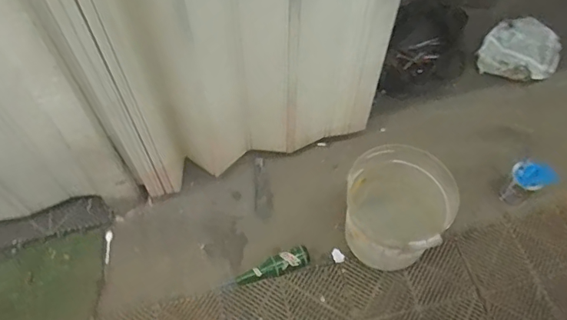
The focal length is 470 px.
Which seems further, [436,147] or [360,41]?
[436,147]

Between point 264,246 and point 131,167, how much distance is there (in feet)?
1.675

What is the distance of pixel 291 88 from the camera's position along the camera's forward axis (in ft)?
4.691

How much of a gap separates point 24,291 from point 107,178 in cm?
45.4

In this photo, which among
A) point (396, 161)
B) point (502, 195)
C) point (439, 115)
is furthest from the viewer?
point (439, 115)

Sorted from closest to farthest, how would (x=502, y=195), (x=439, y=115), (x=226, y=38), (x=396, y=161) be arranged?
1. (x=226, y=38)
2. (x=396, y=161)
3. (x=502, y=195)
4. (x=439, y=115)

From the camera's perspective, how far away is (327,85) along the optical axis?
1.458 meters

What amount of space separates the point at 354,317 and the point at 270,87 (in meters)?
0.759

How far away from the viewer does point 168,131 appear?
1478 millimetres

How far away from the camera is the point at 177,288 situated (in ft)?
5.091

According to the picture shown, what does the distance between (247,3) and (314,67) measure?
0.281 metres

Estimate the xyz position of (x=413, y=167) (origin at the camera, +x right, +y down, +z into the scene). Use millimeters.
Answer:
(402, 23, 1455)

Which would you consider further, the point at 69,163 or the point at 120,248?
the point at 120,248

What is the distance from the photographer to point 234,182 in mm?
1647

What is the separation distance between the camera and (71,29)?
1.046 m

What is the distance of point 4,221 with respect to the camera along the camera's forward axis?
1.545 m

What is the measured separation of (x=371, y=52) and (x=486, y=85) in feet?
2.509

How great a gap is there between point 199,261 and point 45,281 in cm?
49.0

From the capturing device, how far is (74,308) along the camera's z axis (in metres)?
1.479

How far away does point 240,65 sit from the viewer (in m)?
1.374

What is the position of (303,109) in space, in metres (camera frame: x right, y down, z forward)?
(0.063, -0.163, 1.525)

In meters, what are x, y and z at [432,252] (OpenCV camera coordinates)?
(0.501, 0.310, 1.578)
